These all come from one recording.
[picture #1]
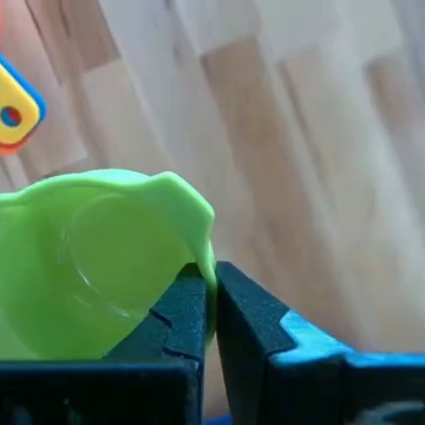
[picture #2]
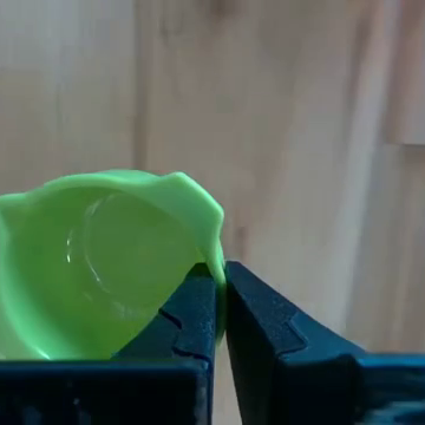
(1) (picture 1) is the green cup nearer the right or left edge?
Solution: left
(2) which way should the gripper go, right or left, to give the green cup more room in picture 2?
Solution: right
